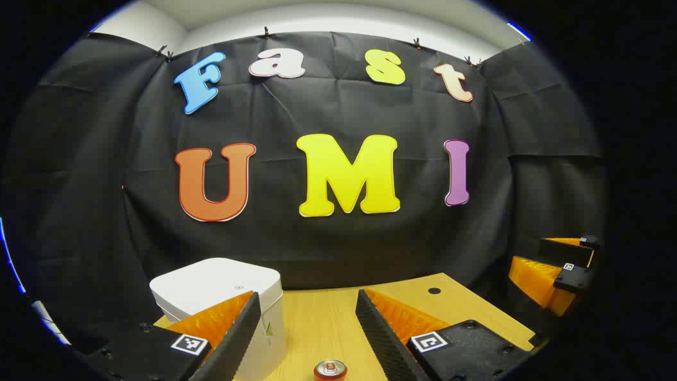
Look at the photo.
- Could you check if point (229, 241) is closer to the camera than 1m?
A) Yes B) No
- A
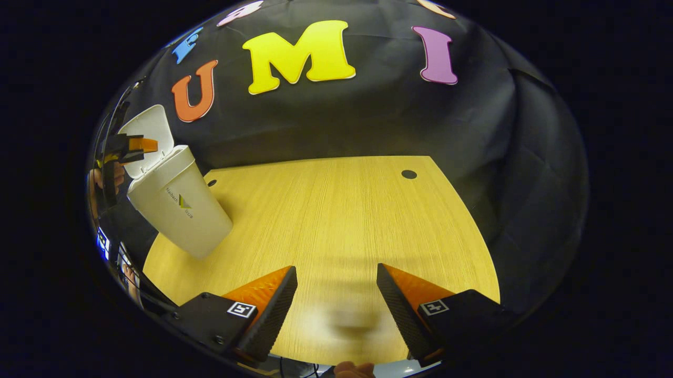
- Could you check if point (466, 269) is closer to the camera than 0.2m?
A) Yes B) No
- B
